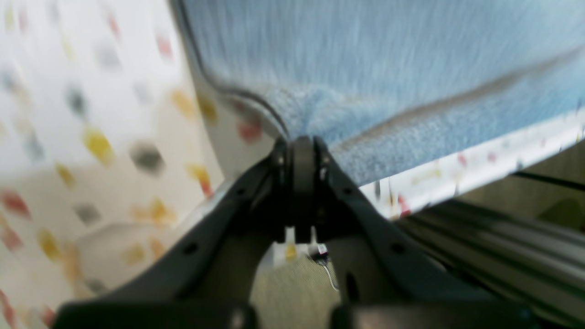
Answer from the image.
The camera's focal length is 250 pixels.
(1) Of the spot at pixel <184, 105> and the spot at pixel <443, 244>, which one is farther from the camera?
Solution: spot at pixel <443, 244>
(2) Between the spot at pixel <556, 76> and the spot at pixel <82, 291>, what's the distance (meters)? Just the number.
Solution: 0.394
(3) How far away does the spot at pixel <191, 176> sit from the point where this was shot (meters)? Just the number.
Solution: 0.145
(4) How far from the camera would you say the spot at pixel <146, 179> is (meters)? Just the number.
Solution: 0.138
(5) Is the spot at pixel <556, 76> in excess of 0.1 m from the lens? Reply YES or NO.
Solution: YES
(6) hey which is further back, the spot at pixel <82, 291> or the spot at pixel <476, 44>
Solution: spot at pixel <476, 44>
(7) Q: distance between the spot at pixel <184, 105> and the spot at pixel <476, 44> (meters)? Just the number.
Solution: 0.223
